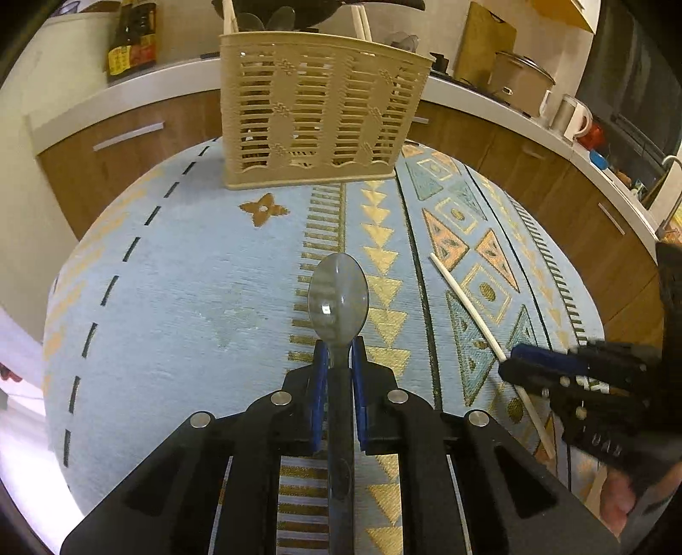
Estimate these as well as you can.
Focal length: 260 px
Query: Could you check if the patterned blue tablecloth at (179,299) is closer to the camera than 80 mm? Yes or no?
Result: no
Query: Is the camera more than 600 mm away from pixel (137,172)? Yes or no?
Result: no
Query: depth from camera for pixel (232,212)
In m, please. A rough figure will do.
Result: 0.20
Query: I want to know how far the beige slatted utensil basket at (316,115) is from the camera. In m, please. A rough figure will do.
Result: 0.19
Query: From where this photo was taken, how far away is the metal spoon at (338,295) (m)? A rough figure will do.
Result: 0.13
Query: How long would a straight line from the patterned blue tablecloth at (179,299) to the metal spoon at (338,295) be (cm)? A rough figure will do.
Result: 11
